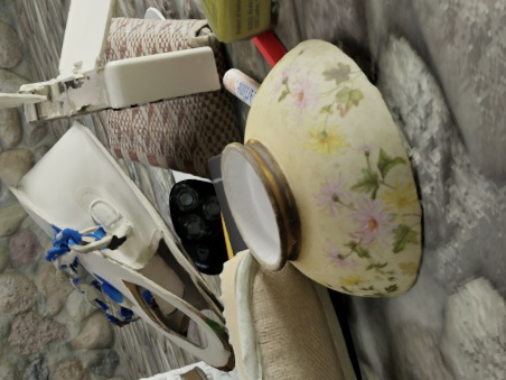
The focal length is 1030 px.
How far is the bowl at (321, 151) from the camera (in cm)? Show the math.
Edges: (323, 41), (324, 286)
True span ≈ 13.2 cm
Span in the image = √((324 − 323)² + (286 − 41)²) = 245 px
Distance from the camera = focal length × true span ÷ span in the image = 1030 × 13.2 ÷ 245 = 55.5 cm
